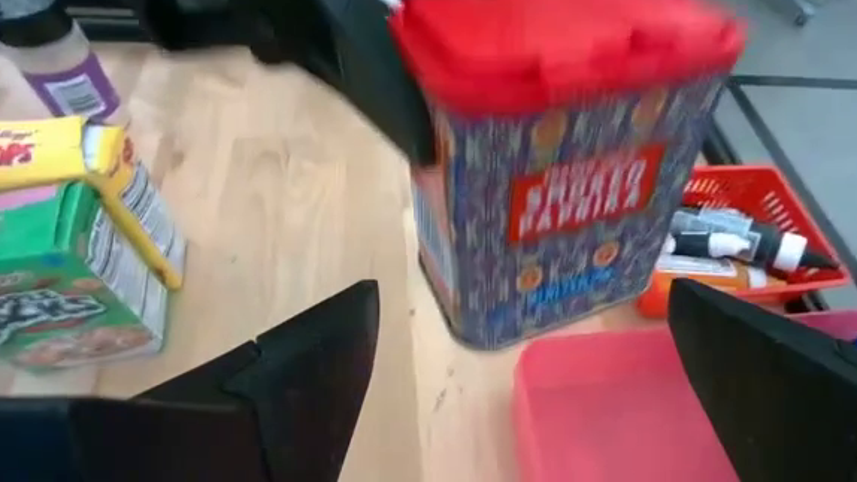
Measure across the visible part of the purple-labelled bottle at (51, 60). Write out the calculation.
Real size: about 4.8 cm
Edges: (26, 79), (86, 37)
Apparent size = sqrt((86 - 26)^2 + (79 - 37)^2) = 73 px
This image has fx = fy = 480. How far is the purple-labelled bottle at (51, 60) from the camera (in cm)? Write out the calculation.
Distance = focal length * real size / apparent size = 480 * 4.8 / 73 = 31.6 cm
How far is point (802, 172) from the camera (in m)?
1.751
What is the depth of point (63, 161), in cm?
22.9
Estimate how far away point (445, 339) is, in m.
0.334
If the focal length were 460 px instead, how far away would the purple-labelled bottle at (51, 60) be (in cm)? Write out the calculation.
Distance = focal length * real size / apparent size = 460 * 4.8 / 73 = 30.2 cm
